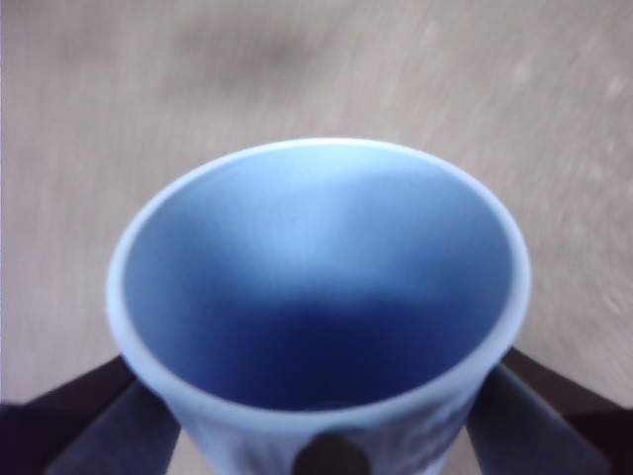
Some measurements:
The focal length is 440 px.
From the viewpoint of this photo, the spot at (x=307, y=294) is 137 millimeters away.
The scene depth at the spot at (x=541, y=162) is 309 millimeters.
Along the camera's viewing axis, the spot at (x=427, y=437) is 74 millimeters out.
Along the camera's viewing axis, the spot at (x=442, y=52) is 322 millimeters out.
The segment joining the spot at (x=243, y=99) and the spot at (x=541, y=162) has a length of 205 millimeters.
